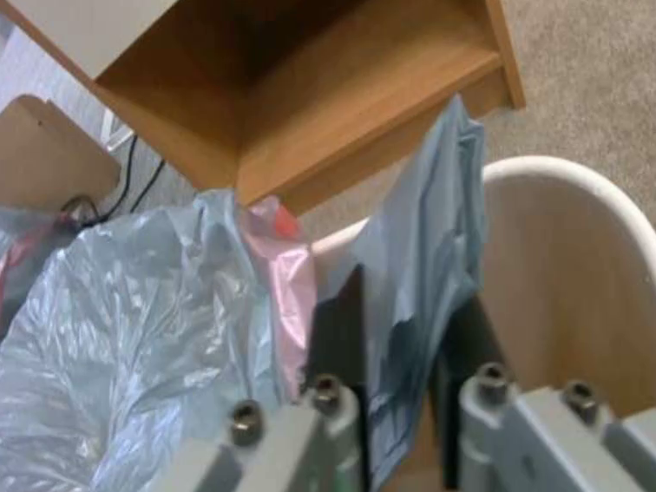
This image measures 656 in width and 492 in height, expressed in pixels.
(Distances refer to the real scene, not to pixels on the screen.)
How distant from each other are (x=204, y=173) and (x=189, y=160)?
0.025 m

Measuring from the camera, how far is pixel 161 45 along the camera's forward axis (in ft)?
1.736

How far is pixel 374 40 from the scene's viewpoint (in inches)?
21.56

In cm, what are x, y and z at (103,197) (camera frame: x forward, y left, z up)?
(104.0, 53.2, 8.7)

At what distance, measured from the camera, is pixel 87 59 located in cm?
44.9

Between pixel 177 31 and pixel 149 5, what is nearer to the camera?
pixel 149 5

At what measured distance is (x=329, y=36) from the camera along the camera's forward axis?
60.9 cm

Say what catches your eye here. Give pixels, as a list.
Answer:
- bag (416, 268)

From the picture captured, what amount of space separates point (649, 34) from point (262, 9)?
56.4 cm

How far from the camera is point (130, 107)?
1.536 feet

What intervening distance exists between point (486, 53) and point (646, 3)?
17.2cm

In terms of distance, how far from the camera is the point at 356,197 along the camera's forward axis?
56.0cm

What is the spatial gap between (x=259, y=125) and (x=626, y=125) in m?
0.457

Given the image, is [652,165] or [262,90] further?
[262,90]

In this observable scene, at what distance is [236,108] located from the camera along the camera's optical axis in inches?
24.83

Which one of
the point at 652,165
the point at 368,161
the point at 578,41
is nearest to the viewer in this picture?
the point at 652,165

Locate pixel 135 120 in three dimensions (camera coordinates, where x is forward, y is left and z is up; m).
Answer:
(0.470, 0.207, 0.102)

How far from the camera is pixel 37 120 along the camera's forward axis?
36.37 inches
